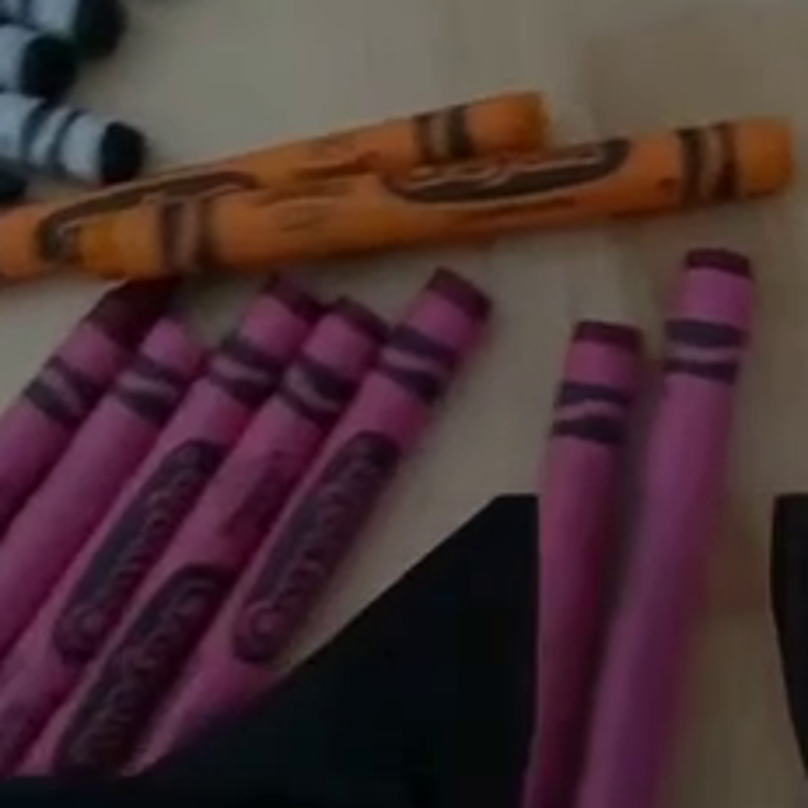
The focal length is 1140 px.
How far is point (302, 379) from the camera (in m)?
0.132
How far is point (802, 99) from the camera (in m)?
0.141
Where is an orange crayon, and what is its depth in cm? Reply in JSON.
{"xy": [697, 166], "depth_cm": 13.4}
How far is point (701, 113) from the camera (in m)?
0.142
